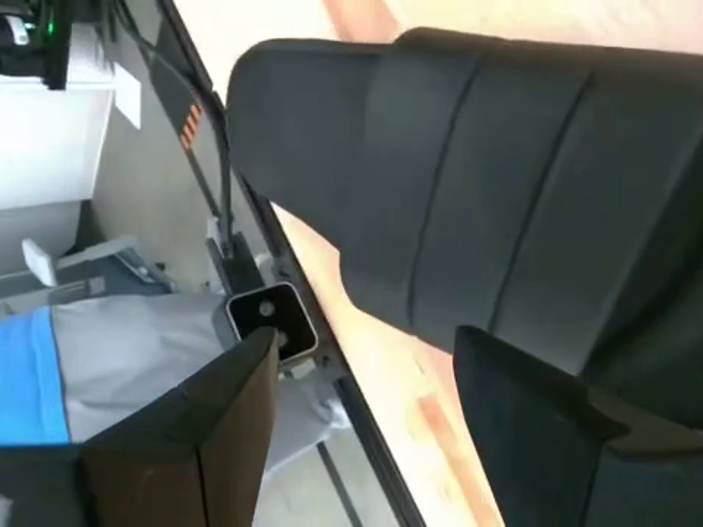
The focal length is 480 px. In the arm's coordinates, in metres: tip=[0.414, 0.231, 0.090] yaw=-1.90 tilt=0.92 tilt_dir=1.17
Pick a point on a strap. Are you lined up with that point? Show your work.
Strap: at (510, 174)
Going straight down, the gripper lands at: (473, 307)
Offset right in the picture ≈ 0.007 m
Offset up in the picture ≈ 0.037 m
Picture right, in the arm's axes = (cos(yaw), sin(yaw)) = (cos(-1.90), sin(-1.90)) = (-0.323, -0.946)
Picture up, in the arm's axes = (-sin(yaw), cos(yaw)) = (0.946, -0.323)
Move = offset right × picture right + offset up × picture up = 0.007 × (-0.323, -0.946) + 0.037 × (0.946, -0.323) = (0.033, -0.019) m
Goal = tip + move = (0.414, 0.231) + (0.033, -0.019) = (0.447, 0.212) m
Distance to move = √(0.033² + (-0.019)²) = 0.038 m
Lined up (within 0.02 m)? 0.038 ≥ 0.02, so no
